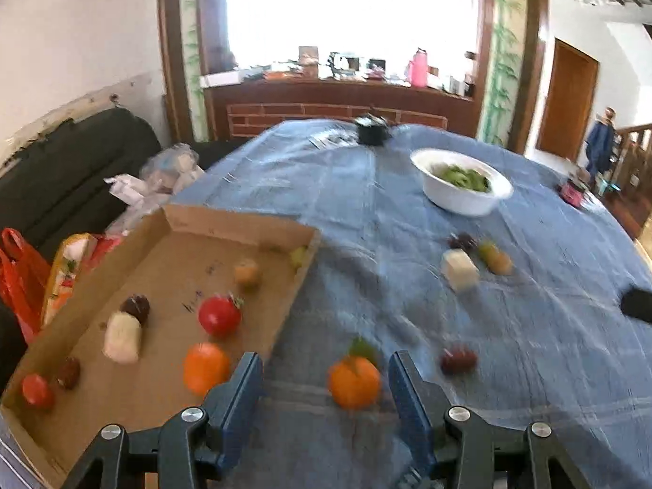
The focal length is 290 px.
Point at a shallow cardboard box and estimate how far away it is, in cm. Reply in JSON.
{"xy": [180, 257], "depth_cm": 29.3}
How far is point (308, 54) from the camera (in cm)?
103.9
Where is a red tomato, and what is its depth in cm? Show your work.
Position in the image: (219, 315)
Endpoints: (219, 294), (219, 338)
Size in pixels = 338 - 294 = 44 px
True size ≈ 3.4 cm
Depth = focal length · true size / size in pixels = 290 · 3.4 / 44 = 22.4 cm
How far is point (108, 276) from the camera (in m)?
0.245
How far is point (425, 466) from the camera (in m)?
0.065
